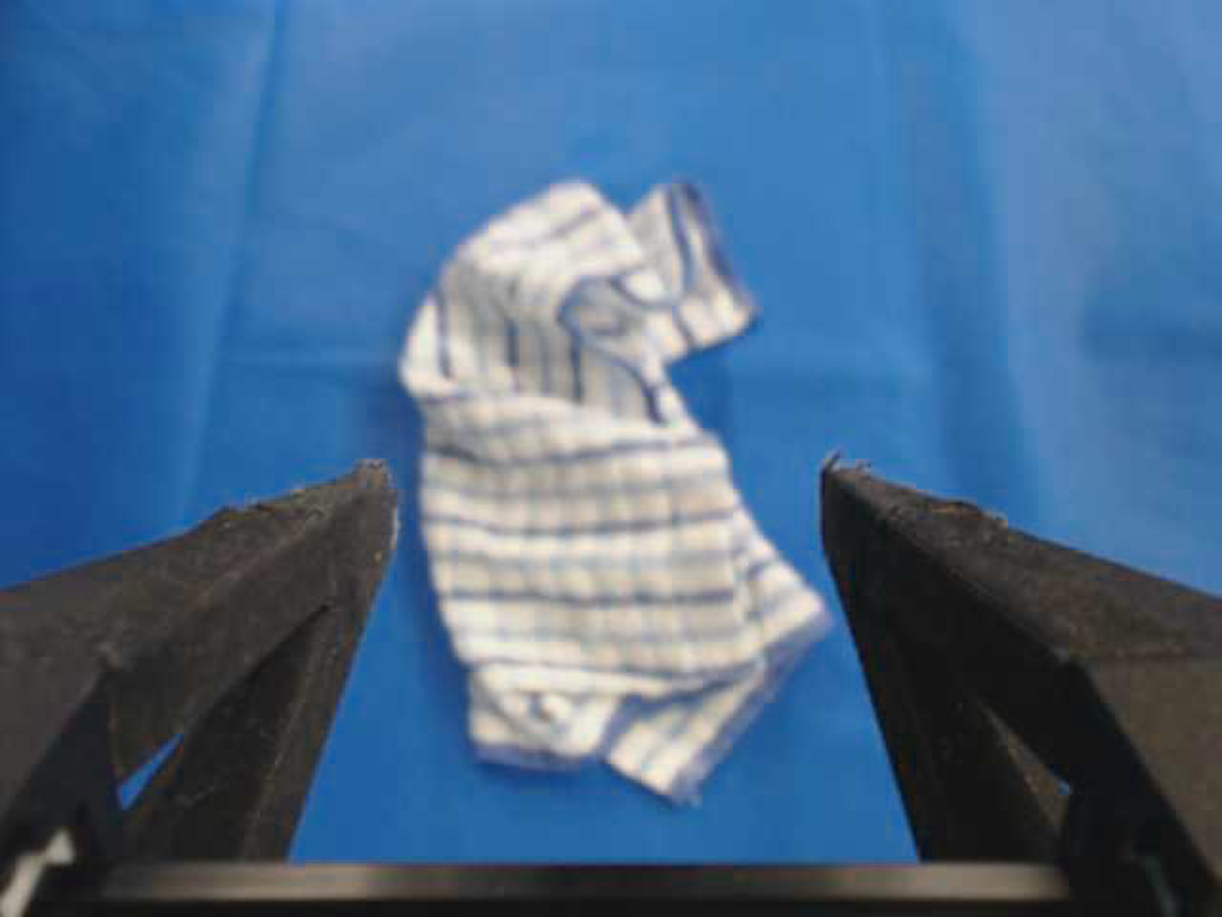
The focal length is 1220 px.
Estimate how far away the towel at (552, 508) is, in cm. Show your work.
Actual size: about 11.0 cm
Endpoints: (424, 540), (730, 466)
Apparent size = sqrt((730 - 424)^2 + (540 - 466)^2) = 315 px
Distance from the camera = focal length * actual size / apparent size = 1220 * 11.0 / 315 = 42.6 cm
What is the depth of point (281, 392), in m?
0.468
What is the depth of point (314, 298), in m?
0.488
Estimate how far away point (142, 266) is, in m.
0.503
